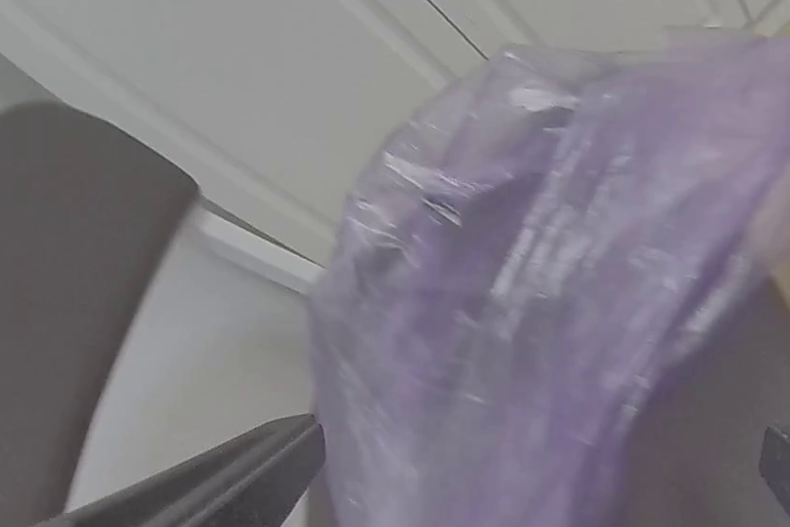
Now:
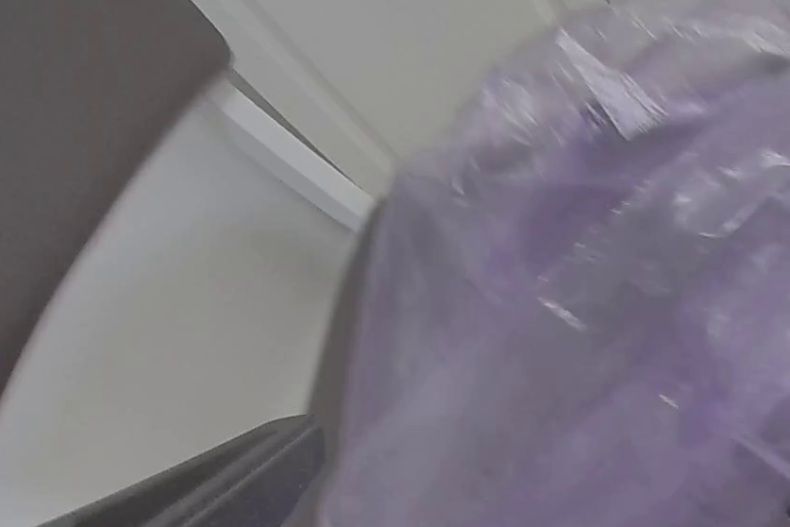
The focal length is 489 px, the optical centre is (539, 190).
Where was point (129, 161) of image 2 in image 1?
[137, 276]
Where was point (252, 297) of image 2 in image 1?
[265, 391]
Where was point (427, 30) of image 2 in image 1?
[350, 130]
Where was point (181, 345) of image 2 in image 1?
[211, 439]
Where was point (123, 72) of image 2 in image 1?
[119, 216]
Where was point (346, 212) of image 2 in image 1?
[312, 289]
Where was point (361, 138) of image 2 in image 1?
[323, 232]
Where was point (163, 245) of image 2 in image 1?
[179, 360]
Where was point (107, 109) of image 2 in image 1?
[114, 243]
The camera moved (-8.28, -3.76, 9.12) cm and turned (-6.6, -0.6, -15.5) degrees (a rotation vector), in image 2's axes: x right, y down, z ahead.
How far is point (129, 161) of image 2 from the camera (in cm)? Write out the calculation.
Same point in image 1: (137, 276)
Lens distortion: too large to triangulate
Depth ≈ 22.2 cm
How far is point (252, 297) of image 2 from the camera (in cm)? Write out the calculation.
Same point in image 1: (265, 391)
Lens distortion: too large to triangulate
Depth ≈ 61.6 cm
